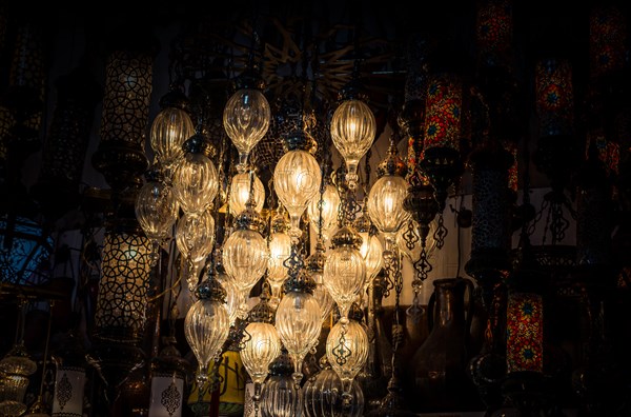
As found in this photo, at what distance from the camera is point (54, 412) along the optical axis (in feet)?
16.5

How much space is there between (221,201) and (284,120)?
0.50m

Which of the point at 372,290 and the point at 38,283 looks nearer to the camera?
the point at 372,290

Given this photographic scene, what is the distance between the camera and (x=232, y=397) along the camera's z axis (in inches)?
207

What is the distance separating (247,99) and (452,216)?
72.4 inches

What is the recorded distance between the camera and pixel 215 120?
525 cm

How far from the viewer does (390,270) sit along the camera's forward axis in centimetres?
493

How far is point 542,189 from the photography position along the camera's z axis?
5.56 metres

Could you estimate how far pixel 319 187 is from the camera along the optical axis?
454 centimetres

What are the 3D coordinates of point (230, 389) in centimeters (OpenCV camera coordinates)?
(-42, 89, 527)

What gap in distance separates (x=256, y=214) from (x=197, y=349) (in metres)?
0.64

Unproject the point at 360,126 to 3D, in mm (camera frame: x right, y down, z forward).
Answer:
(188, -343, 4508)

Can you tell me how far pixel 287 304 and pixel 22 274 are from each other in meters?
1.54

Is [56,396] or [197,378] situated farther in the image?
[56,396]

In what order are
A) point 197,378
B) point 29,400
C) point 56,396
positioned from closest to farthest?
point 197,378
point 56,396
point 29,400

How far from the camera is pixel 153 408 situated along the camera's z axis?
4.98m

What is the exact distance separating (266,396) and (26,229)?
1.64 meters

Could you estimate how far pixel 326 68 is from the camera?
5148 millimetres

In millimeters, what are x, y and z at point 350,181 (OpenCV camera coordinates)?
(145, -110, 4398)

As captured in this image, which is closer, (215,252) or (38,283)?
(215,252)

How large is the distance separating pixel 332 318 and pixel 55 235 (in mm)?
2358

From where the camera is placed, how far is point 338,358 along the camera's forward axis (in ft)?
14.4

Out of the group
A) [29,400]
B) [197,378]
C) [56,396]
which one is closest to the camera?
[197,378]
